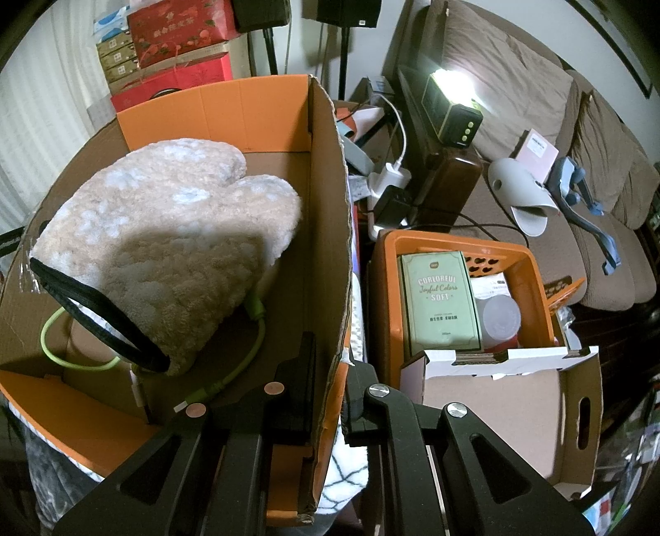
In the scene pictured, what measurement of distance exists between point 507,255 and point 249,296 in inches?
13.51

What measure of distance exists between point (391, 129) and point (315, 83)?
0.451 metres

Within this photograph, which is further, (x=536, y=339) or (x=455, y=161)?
(x=455, y=161)

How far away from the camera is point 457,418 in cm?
5.9

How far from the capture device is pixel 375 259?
0.319 m

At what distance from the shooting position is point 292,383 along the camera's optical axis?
0.082 meters

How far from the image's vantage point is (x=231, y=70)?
47.0cm

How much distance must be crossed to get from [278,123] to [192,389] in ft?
0.825

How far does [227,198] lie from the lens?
5.86 inches

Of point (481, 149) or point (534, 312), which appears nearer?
point (534, 312)

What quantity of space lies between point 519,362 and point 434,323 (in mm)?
99

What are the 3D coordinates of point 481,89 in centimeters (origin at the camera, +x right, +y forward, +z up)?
(42.5, 48.4, 50.1)

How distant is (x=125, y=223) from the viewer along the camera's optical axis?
103mm

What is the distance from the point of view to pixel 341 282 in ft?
0.299

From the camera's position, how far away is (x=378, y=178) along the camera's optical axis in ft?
1.500

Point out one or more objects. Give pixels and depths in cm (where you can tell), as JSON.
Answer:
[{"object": "white cardboard box", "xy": [507, 404], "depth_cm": 19.1}, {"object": "lit lamp", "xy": [454, 107], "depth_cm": 28.3}, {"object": "mitt", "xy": [165, 231], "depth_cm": 11.7}, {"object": "cluttered sofa", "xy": [516, 95]}, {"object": "orange crate", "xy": [532, 264], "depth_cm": 28.3}, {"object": "green carton", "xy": [439, 301], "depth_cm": 25.0}]

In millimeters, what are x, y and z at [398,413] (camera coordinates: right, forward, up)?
(21, 65, -43)

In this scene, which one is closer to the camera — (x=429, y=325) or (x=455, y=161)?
(x=429, y=325)
